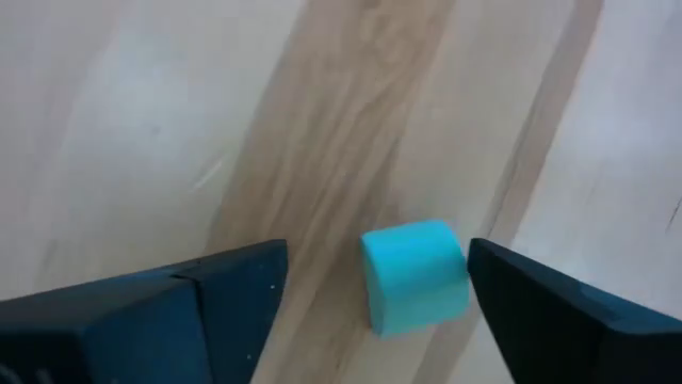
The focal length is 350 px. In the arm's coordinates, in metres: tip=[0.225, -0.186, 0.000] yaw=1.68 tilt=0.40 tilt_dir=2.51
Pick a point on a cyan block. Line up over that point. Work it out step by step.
Cyan block: pixel (415, 274)
Spot straight below the gripper: (376, 255)
Offset right in the picture ≈ 0.011 m
Offset up in the picture ≈ -0.005 m
Picture right, in the arm's axes = (cos(yaw), sin(yaw)) = (cos(1.68), sin(1.68)) = (-0.109, 0.994)
Picture up, in the arm's axes = (-sin(yaw), cos(yaw)) = (-0.994, -0.109)
Move = offset right · picture right + offset up · picture up = 0.011 · (-0.109, 0.994) + (-0.005) · (-0.994, -0.109) = (0.004, 0.011) m
New position = tip + move = (0.225, -0.186) + (0.004, 0.011) = (0.229, -0.175) m
Length of the move = √(0.004² + 0.011²) = 0.012 m
Lined up to begin with (within 0.02 m)? 0.012 < 0.02, so yes
